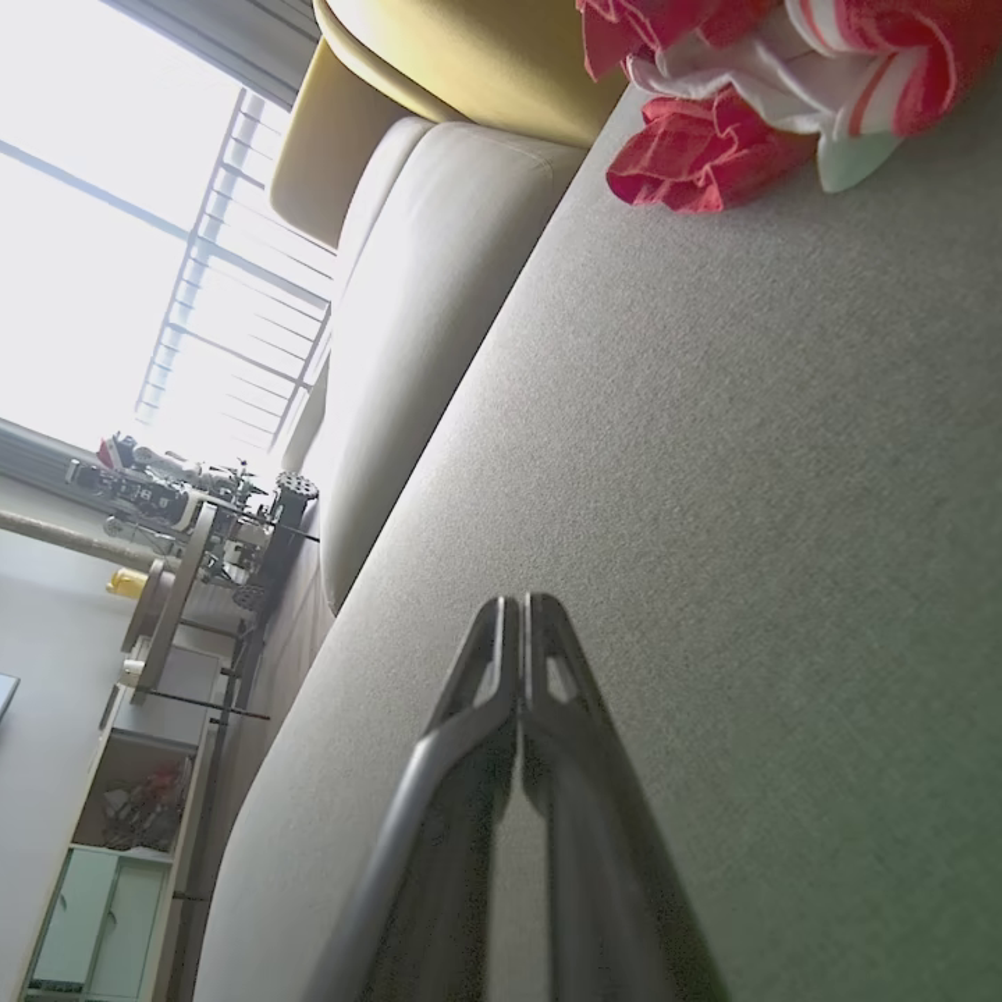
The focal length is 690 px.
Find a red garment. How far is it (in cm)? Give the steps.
Pixel: (685, 178)
Edges: (680, 211), (745, 101)
Apparent span = √((745 - 680)² + (211 - 101)²) = 128 px
Actual span ≈ 4.5 cm
Depth = focal length × actual span / apparent span = 690 × 4.5 / 128 = 24.3 cm
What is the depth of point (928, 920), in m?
0.132
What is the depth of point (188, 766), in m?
2.422
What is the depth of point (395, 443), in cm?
72.3
